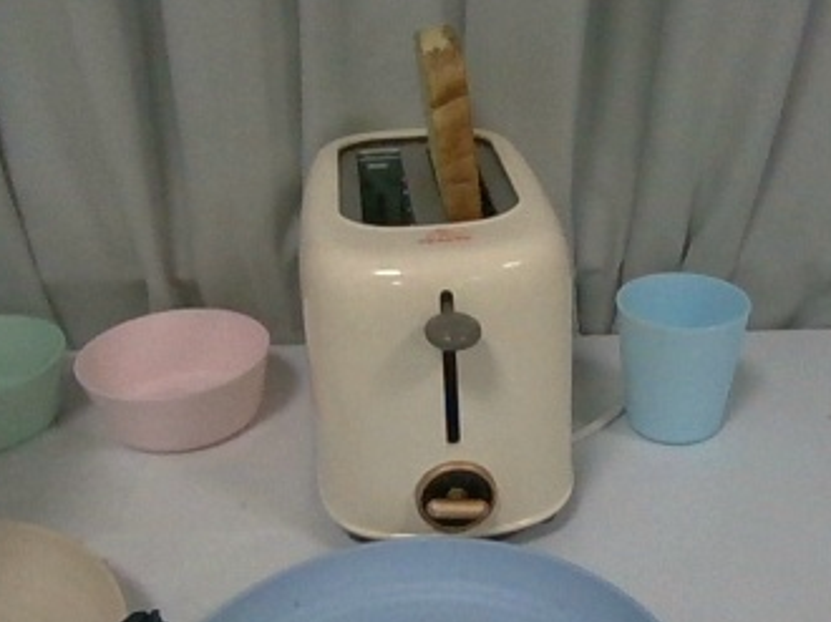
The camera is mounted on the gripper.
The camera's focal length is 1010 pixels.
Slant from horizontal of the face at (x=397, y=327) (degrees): 85°
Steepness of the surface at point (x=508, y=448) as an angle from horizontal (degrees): 87°
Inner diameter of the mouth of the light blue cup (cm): 7cm
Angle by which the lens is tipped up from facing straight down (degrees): 65°
